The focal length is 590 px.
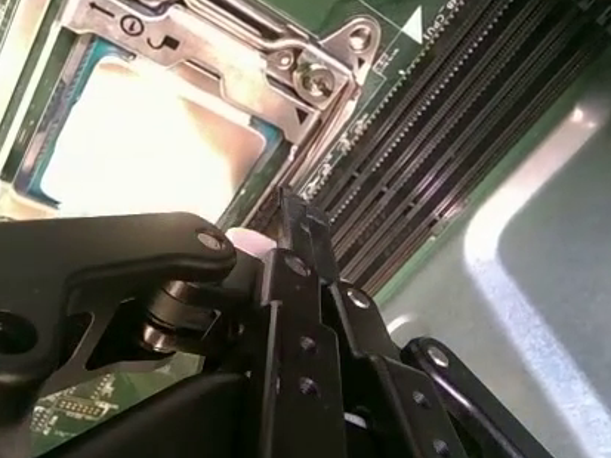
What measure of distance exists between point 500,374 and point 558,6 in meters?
0.089

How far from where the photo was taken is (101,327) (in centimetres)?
9.1

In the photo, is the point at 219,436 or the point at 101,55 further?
the point at 101,55

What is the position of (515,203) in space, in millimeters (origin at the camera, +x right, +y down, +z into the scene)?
(59, -7, 170)

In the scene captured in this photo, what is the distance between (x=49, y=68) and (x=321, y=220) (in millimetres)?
72

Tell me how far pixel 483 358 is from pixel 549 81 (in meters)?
0.073

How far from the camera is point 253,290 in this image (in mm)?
113

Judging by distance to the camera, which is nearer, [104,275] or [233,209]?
[104,275]

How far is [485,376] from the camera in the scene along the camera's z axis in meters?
0.154

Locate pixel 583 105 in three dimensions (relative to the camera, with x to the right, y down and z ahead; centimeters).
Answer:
(7.3, -3.2, 15.9)

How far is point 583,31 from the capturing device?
14.4cm

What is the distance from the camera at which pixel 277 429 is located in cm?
7.2

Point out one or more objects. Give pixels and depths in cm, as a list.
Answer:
- cpu [160, 142]: 13.1 cm

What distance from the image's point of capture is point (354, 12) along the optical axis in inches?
5.11

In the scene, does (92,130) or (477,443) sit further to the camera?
(92,130)

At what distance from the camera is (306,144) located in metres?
0.144

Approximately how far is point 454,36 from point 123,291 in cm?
9.6

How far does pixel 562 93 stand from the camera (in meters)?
0.156
